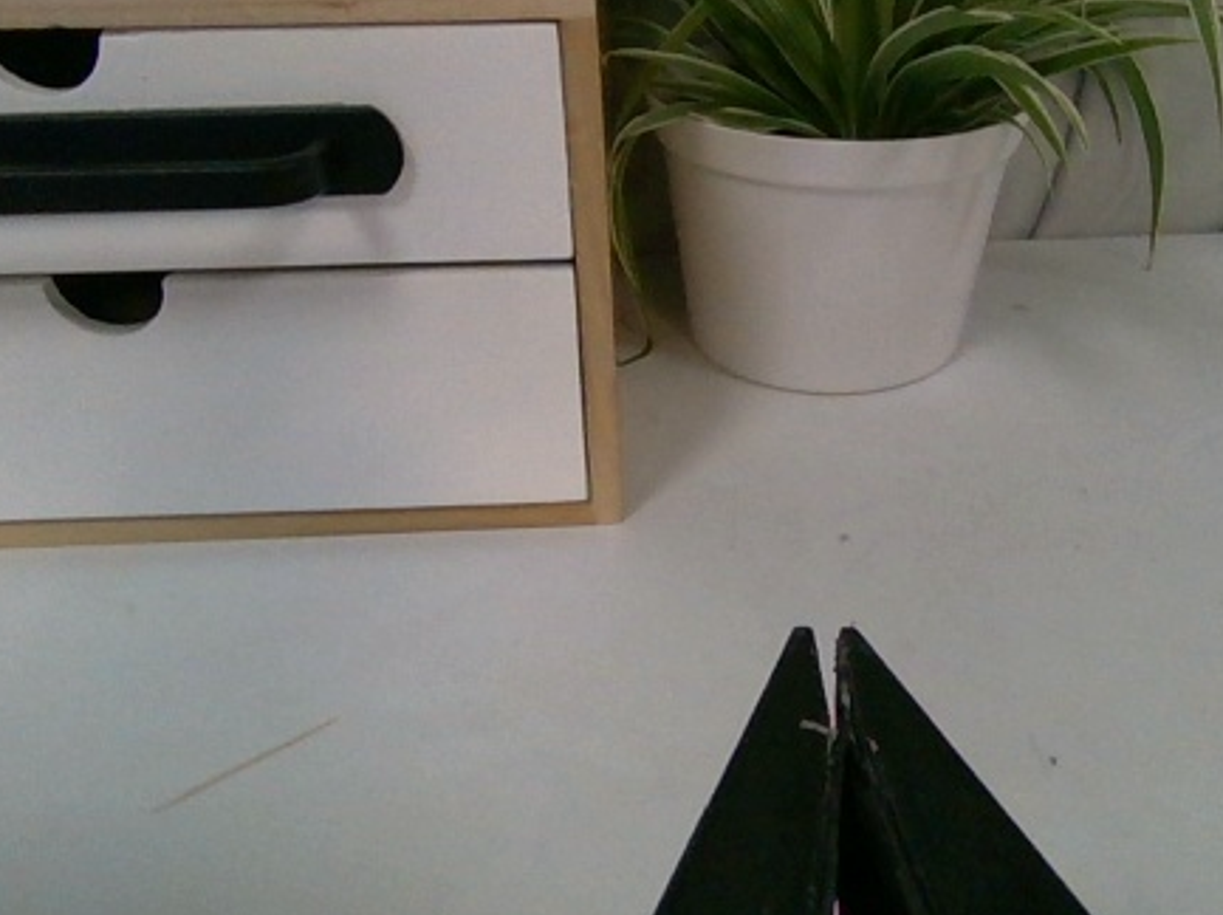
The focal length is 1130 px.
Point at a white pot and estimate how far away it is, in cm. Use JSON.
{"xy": [831, 252], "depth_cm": 48.2}
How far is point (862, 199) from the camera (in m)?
0.463
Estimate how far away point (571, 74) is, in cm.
34.8
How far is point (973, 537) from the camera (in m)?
0.442
